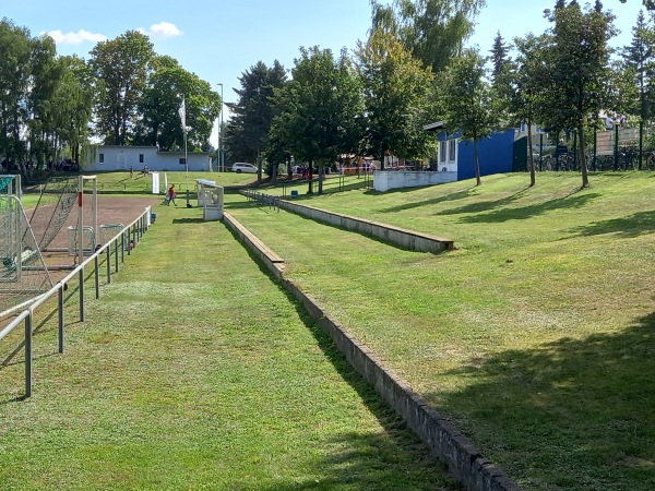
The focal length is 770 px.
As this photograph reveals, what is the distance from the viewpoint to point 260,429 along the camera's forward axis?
5949 mm

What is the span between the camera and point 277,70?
7550 cm

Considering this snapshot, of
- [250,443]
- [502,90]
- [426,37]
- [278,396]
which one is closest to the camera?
[250,443]

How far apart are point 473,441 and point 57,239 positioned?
71.2ft

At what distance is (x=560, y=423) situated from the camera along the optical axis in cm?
514

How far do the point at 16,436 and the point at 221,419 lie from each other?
5.05ft

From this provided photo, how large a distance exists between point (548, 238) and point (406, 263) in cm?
328

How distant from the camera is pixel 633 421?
16.6ft

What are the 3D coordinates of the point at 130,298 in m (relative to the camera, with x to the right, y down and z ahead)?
(-3.19, 0.86, 12.48)

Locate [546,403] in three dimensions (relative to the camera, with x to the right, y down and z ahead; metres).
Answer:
(1.58, 1.14, 5.58)

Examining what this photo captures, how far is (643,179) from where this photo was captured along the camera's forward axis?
2822 cm

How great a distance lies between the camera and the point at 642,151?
33938mm

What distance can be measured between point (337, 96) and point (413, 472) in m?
44.6

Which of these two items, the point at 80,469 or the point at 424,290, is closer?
the point at 80,469

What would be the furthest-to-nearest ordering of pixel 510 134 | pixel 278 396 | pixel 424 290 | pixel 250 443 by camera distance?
pixel 510 134
pixel 424 290
pixel 278 396
pixel 250 443

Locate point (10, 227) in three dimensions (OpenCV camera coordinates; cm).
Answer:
(-548, -31, 1333)

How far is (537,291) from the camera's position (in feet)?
31.8

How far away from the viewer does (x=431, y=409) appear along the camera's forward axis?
17.9ft

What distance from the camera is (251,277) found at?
585 inches

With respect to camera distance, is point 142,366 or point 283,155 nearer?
point 142,366

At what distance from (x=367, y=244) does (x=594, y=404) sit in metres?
13.3

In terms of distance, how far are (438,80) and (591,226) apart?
2910cm
